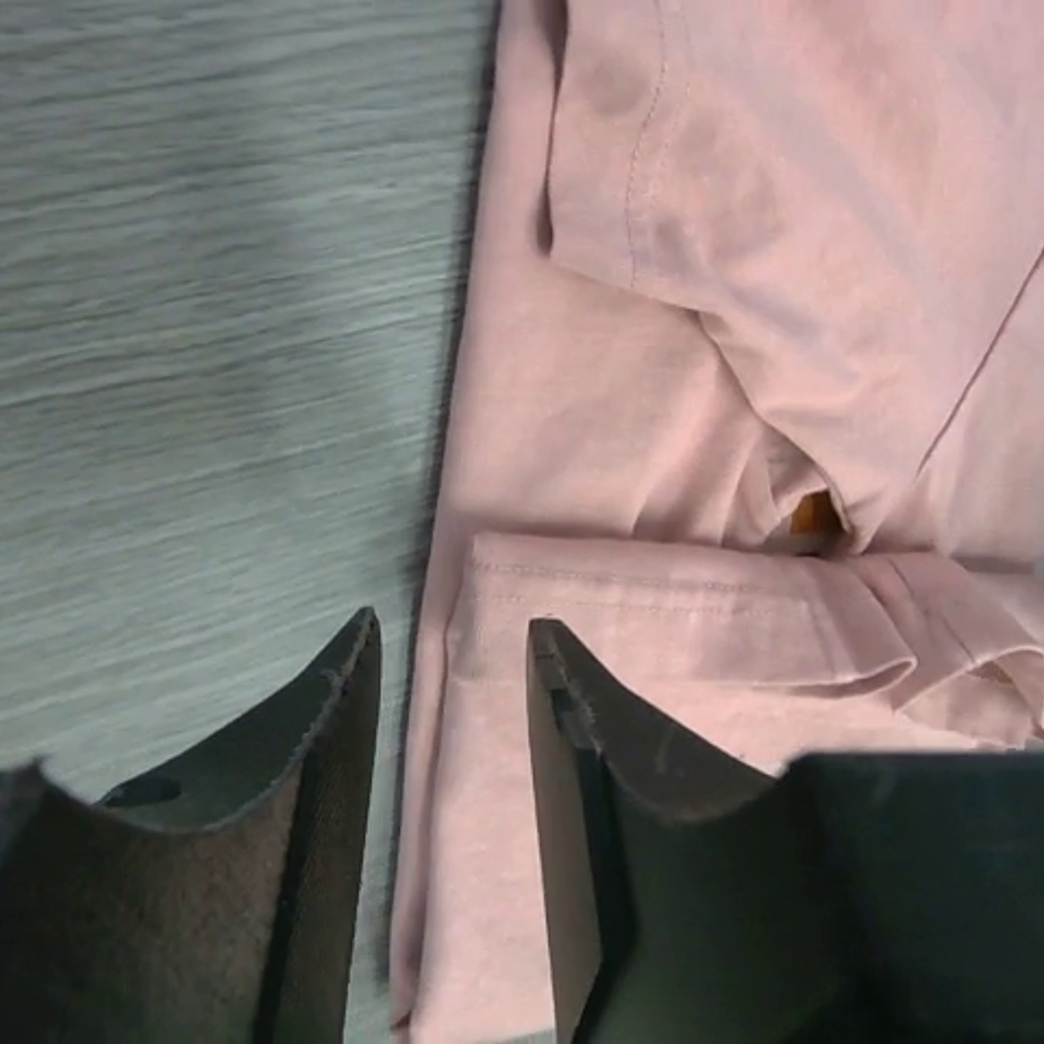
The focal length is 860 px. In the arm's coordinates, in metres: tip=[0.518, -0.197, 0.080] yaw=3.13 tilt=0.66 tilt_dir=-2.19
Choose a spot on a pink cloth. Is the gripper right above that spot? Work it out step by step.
Pink cloth: pixel (840, 249)
Where the gripper would land: (357, 524)
Gap right in the image ≈ 0.109 m
Gap up in the image ≈ 0.062 m
Image right, in the arm's axes = (cos(yaw), sin(yaw)) = (cos(3.13), sin(3.13)) = (-1.000, 0.012)
Image up, in the arm's axes = (-sin(yaw), cos(yaw)) = (-0.012, -1.000)
Move = gap right * image right + gap up * image up = 0.109 * (-1.000, 0.012) + 0.062 * (-0.012, -1.000) = (-0.110, -0.061) m
Goal = tip + move = (0.518, -0.197) + (-0.110, -0.061) = (0.408, -0.258) m
Length of the move = sqrt((-0.110)^2 + (-0.061)^2) = 0.126 m
Lined up (within 0.02 m)? 0.126 >= 0.02, so no
